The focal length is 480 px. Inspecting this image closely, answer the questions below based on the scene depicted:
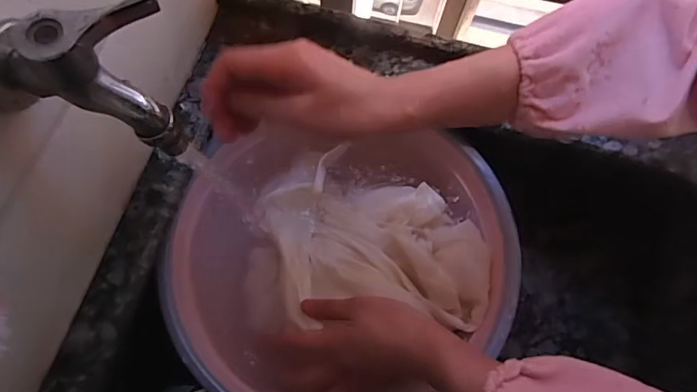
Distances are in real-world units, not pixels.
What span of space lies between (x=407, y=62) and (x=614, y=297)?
0.340 metres

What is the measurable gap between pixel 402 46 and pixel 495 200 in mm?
171

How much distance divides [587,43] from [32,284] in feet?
1.301

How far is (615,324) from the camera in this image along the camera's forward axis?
0.537 metres

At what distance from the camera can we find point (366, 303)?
0.391 m

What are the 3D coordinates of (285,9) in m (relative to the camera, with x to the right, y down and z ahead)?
(-0.060, -0.178, 0.450)

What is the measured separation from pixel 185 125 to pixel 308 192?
13.7 cm

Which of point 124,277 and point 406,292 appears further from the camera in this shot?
point 406,292

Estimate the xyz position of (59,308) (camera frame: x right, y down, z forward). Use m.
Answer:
(-0.214, 0.084, 0.348)

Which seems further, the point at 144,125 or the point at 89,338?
the point at 89,338

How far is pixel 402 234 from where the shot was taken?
46.7 centimetres

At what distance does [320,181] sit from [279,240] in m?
0.074

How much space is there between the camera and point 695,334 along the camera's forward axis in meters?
0.460

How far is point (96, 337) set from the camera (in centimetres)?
36.6

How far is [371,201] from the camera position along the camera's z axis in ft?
1.593

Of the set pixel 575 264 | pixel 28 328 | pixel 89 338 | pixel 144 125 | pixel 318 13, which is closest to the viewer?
pixel 144 125

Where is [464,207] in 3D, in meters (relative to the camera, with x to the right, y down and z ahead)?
(0.119, 0.012, 0.493)

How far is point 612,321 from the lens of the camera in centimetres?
53.7

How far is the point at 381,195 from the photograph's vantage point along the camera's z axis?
488mm

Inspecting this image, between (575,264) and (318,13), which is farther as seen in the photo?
(575,264)

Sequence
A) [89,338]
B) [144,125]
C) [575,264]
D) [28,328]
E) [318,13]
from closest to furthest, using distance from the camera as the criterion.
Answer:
1. [144,125]
2. [28,328]
3. [89,338]
4. [318,13]
5. [575,264]

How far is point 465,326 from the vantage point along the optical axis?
0.451 meters

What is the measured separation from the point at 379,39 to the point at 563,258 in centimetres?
32.2
